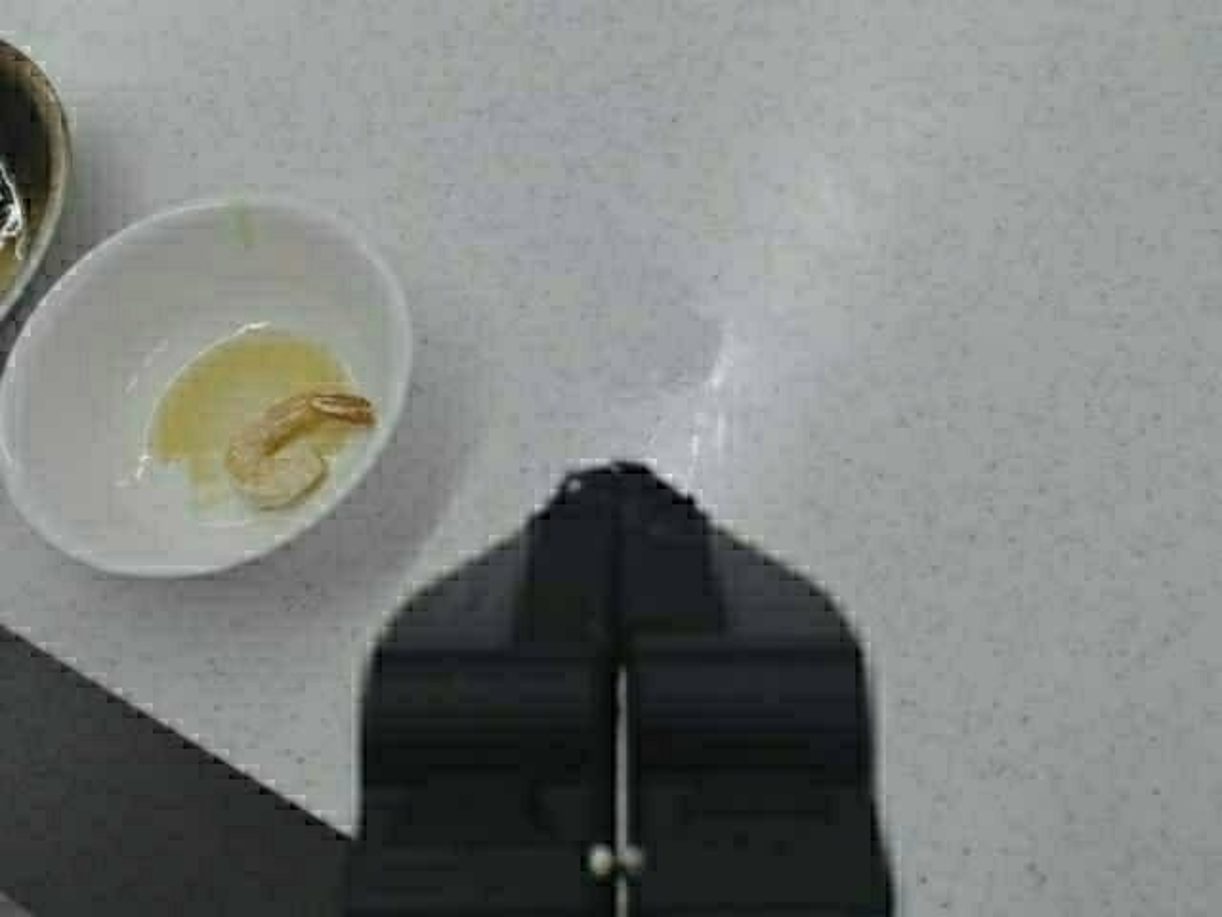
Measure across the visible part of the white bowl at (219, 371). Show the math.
Real size ≈ 14.0 cm
Edge pixels: (50, 541), (356, 235)
Size in the image = √((356 − 50)² + (541 − 235)²) = 433 px
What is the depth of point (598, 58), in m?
0.517
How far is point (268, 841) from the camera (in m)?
1.121
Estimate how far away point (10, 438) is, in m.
0.405
